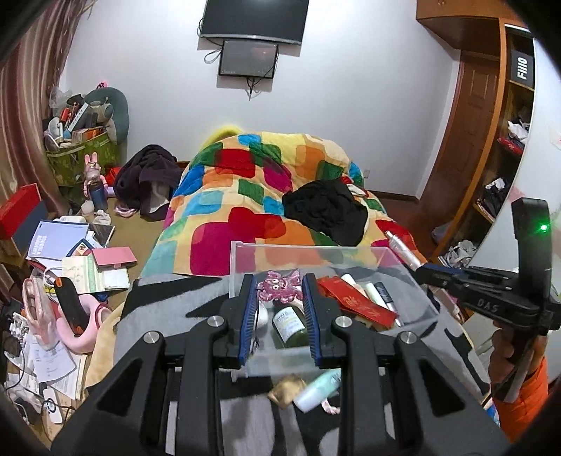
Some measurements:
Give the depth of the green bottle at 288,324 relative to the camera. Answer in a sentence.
Along the camera's viewing axis, the green bottle at 288,324 is 21.3 cm out.
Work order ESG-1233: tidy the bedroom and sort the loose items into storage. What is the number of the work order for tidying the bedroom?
The work order number is ESG-1233.
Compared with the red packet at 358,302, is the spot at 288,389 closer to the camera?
yep
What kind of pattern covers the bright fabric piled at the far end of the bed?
It has a patchwork of irregular, multicoloured patches.
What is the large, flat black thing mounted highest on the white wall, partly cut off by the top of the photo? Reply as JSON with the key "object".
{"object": "screen"}
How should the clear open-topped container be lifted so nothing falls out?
Keep it level, supporting both sides.
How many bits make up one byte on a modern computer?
Eight bits
